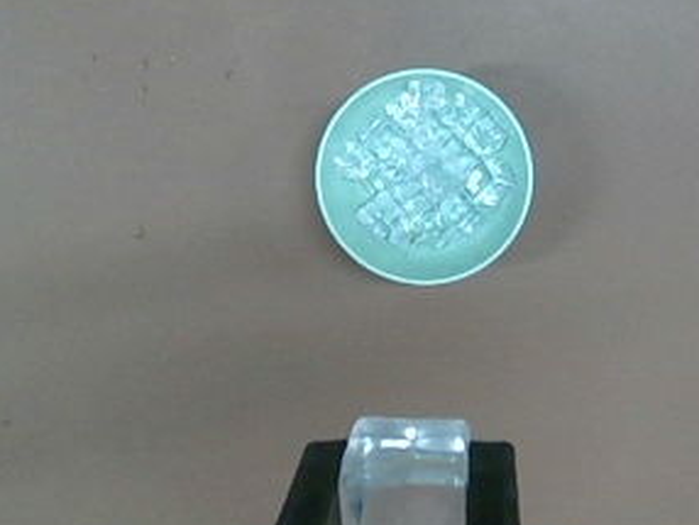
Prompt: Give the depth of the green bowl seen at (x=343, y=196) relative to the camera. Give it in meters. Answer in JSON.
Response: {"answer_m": 0.604}

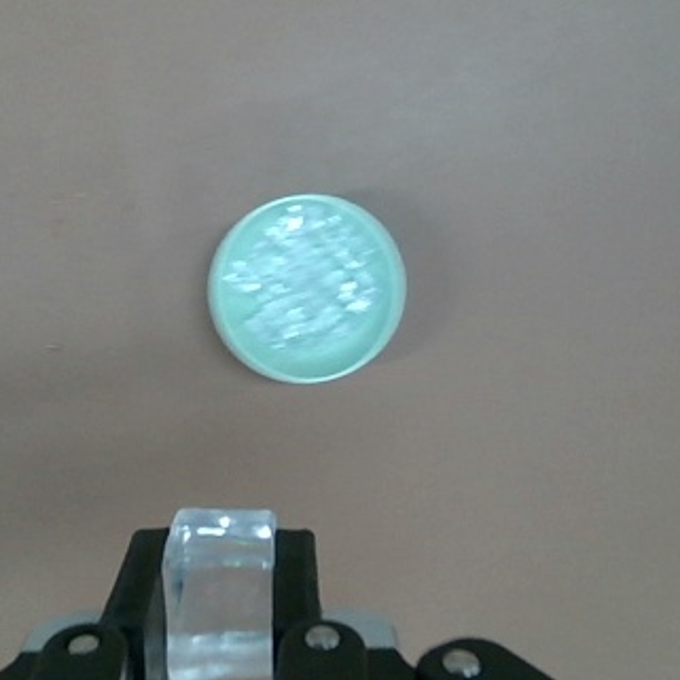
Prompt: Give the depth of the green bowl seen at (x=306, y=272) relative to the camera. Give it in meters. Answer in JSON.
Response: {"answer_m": 0.605}

